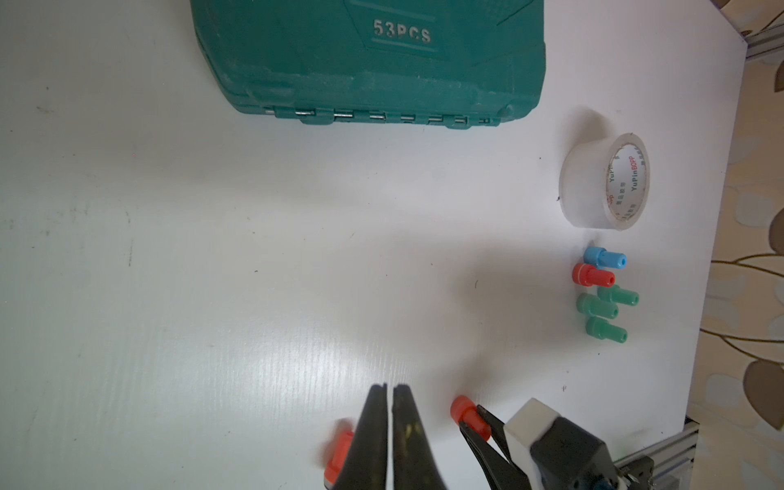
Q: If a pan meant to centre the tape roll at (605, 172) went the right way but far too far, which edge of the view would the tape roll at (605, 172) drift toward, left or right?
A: left
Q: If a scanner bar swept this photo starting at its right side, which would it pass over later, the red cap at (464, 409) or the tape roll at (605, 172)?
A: the red cap
